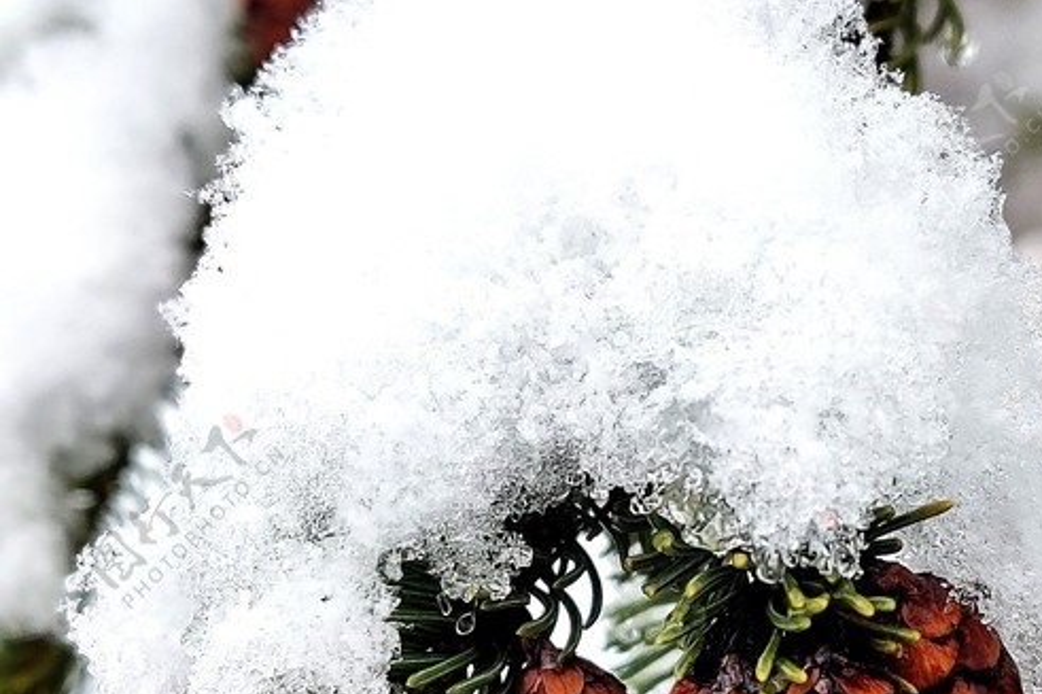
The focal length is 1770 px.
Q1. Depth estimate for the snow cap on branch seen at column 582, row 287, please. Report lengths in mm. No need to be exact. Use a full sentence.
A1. Judging by eye, the snow cap on branch seen at column 582, row 287 is 151 mm from the camera.

